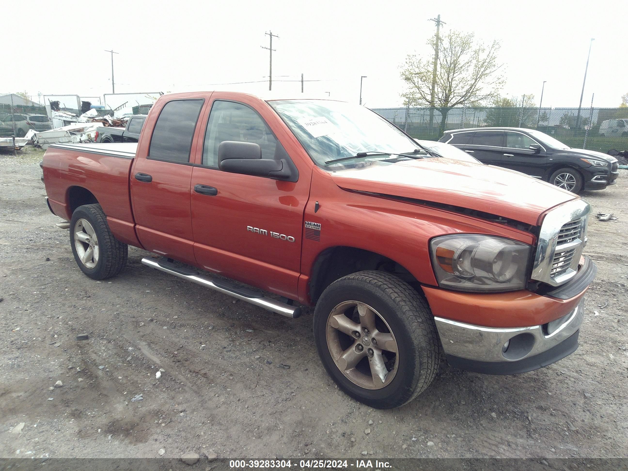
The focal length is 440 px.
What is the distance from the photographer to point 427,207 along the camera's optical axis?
8.02ft

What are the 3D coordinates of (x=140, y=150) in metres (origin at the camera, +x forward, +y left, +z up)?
(4.07, 1.59, 0.78)

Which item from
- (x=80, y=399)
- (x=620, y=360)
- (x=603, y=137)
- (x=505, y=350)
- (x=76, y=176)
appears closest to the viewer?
(x=505, y=350)

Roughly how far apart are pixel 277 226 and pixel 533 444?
78.5 inches

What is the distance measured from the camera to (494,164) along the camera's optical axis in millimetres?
11648

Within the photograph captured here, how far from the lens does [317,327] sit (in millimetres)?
2910

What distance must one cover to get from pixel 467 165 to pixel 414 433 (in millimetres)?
1898

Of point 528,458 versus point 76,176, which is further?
point 76,176

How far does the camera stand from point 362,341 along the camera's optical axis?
8.89 feet

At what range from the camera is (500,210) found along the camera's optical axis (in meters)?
2.28

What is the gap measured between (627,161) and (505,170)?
1855 cm

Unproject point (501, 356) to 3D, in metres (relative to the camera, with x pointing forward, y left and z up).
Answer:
(2.30, -0.97, -0.62)

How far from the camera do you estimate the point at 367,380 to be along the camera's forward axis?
2.76 metres

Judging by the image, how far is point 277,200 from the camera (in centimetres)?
299

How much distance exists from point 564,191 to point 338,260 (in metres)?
1.51

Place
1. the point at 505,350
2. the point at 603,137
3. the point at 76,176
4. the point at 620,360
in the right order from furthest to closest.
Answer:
the point at 603,137, the point at 76,176, the point at 620,360, the point at 505,350

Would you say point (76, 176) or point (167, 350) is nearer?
point (167, 350)

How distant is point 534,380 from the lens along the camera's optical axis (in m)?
3.10

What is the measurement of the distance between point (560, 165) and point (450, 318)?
10.1 m

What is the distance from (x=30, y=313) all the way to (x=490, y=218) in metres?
3.95

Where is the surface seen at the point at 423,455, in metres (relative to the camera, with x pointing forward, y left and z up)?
(2.41, -0.60, -1.20)

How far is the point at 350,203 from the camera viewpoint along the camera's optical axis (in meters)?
2.70

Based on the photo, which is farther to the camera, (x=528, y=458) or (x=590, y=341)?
(x=590, y=341)
